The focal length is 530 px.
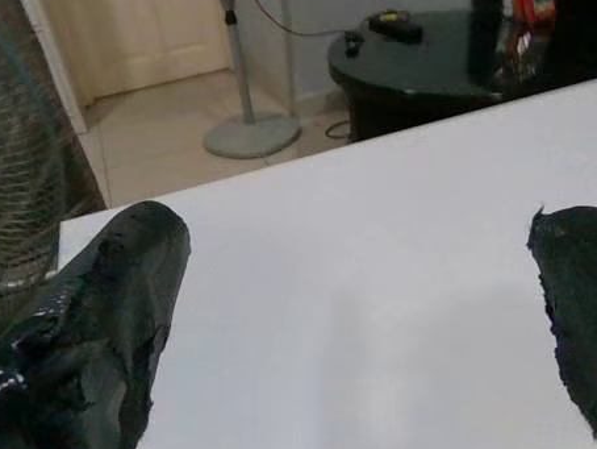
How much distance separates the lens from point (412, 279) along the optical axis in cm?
29.3

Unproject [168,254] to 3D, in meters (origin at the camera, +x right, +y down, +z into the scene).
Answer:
(-0.022, 0.005, 0.091)

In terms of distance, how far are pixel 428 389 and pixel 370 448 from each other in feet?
0.126

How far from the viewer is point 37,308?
2.64 inches

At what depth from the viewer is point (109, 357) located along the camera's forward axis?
0.072 m

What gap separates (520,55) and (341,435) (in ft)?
3.639

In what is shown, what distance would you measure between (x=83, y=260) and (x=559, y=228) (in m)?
0.075

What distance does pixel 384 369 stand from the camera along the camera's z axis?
25.4 centimetres

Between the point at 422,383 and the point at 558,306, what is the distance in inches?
6.64

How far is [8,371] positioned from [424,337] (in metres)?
0.228

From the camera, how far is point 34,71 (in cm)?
66.0

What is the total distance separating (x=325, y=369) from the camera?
0.255 meters

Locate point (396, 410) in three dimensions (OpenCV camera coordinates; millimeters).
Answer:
(43, 81, 239)

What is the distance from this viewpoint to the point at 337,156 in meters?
0.394

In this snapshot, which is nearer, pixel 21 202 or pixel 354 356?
pixel 354 356

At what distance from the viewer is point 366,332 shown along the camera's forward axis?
0.269 m

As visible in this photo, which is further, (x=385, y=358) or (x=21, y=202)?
(x=21, y=202)

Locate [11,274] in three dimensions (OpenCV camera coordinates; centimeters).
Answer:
(-36.3, 6.2, 69.7)

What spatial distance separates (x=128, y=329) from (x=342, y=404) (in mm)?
183

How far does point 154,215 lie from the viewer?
3.67 inches
